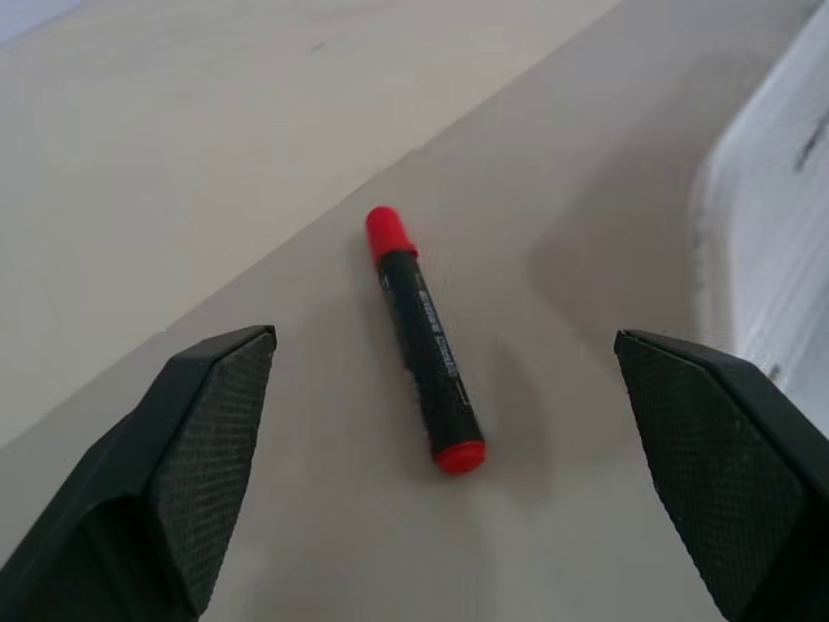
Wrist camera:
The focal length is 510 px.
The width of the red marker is 16 mm.
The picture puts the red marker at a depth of 157 mm.
